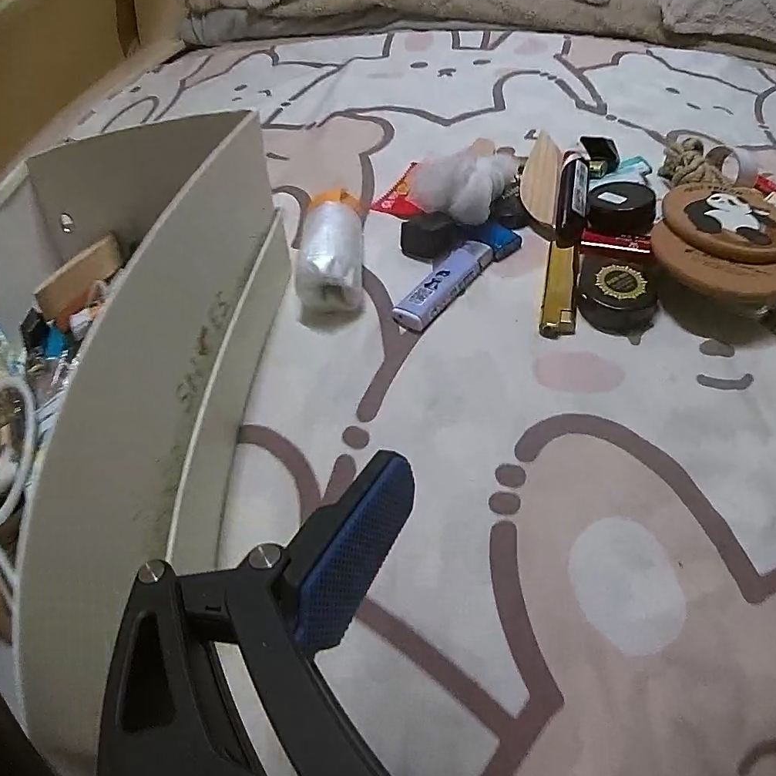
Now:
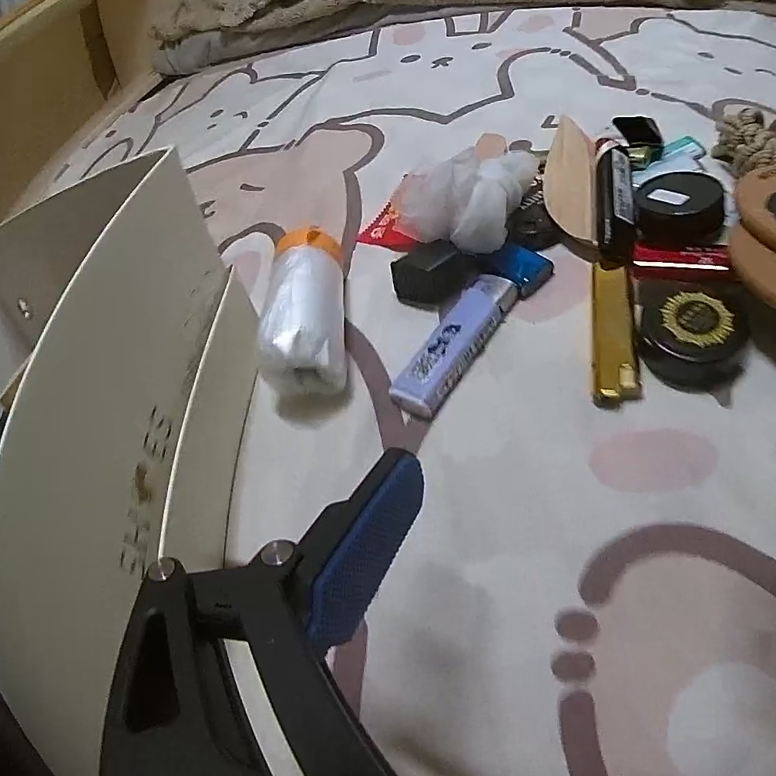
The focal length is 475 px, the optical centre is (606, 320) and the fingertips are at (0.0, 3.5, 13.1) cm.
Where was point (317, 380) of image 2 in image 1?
[339, 298]
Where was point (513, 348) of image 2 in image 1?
[486, 292]
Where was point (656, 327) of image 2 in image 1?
[590, 286]
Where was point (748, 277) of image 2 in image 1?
[662, 257]
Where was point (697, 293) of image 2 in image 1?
[623, 266]
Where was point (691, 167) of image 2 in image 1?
[636, 179]
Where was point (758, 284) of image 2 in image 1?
[668, 262]
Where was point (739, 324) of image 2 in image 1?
[650, 289]
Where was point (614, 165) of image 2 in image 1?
[576, 172]
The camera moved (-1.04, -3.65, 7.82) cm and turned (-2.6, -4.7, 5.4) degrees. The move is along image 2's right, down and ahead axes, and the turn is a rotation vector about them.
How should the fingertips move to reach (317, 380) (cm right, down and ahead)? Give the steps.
Same point in image 1: (339, 298)
Lens distortion: too large to triangulate
Depth by eye ≈ 17.8 cm
Right of the camera ≈ -12.6 cm
Down from the camera ≈ 2.6 cm
Offset = (right, down, depth) − fingertips = (-12.6, 2.6, 17.8) − (0.0, 3.5, 13.1) = (-12.6, -0.9, 4.7) cm
Between the fingers? no
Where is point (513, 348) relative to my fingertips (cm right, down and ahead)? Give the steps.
Same point in image 1: (486, 292)
Lens distortion: small
With the camera's turn undone = (486, 292) rotated by (2.6, 4.7, -5.4) degrees = (523, 280)
Parallax in y = 280 − 348 = -68 px
Pixels from centre = 280 − 320 = -40 px
Depth = (focal length × move down − pixels from centre × move ahead) ÷ parallax = (475 × (-3.65) − (-40) × 7.82) ÷ (-68) = (-1733.75 − (-312.8)) ÷ (-68) = -1420.95 ÷ (-68) = 20.9 cm
Right of the camera = (x − centre x) × depth ÷ focal length = (513 − 606) × 20.9 ÷ 475 = -4.1 cm
Down from the camera = (y − centre y) × depth ÷ focal length = (348 − 320) × 20.9 ÷ 475 = 1.2 cm
Offset = (right, down, depth) − fingertips = (-4.1, 1.2, 20.9) − (0.0, 3.5, 13.1) = (-4.1, -2.3, 7.8) cm
Between the fingers? no
